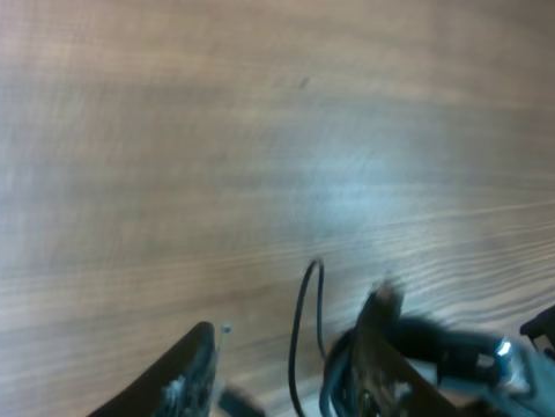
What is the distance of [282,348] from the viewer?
0.31m

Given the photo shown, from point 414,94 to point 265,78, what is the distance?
16.2 centimetres

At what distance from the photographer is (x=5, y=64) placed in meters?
0.22

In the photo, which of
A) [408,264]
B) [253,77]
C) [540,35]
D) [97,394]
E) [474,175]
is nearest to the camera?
[97,394]

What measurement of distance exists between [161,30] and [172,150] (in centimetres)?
8.0

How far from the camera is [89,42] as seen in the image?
23.7 centimetres

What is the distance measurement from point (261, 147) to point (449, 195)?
0.22m

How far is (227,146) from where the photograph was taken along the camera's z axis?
28.1 cm

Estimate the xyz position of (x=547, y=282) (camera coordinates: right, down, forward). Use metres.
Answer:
(0.369, 0.100, 0.495)

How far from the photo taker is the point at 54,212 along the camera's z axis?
9.17 inches

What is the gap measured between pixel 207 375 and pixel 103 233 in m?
0.19

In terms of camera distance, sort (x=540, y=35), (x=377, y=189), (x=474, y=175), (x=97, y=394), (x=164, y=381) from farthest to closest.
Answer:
1. (x=540, y=35)
2. (x=474, y=175)
3. (x=377, y=189)
4. (x=97, y=394)
5. (x=164, y=381)

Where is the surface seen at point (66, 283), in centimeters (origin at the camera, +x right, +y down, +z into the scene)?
(-13.2, 4.7, 23.7)

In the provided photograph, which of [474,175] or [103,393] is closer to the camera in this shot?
[103,393]

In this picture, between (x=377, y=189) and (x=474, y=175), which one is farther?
(x=474, y=175)

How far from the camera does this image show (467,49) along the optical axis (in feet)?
1.30

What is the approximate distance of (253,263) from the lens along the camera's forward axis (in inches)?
11.62

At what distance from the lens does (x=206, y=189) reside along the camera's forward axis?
27.5 centimetres

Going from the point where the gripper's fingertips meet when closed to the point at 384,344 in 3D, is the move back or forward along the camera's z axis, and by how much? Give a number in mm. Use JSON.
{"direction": "back", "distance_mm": 17}

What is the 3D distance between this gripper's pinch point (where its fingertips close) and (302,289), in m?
0.23

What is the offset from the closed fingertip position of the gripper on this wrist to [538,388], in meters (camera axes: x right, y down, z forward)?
(0.081, 0.023, 0.020)

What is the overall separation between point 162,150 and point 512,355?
228mm

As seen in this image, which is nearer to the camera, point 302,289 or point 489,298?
point 302,289

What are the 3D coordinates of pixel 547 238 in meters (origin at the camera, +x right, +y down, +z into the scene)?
(0.364, 0.040, 0.489)

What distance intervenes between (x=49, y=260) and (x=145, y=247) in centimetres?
5.6

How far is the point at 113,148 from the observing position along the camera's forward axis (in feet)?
0.81

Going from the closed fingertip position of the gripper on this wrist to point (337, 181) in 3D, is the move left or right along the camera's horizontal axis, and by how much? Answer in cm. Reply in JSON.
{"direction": "right", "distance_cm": 5.0}
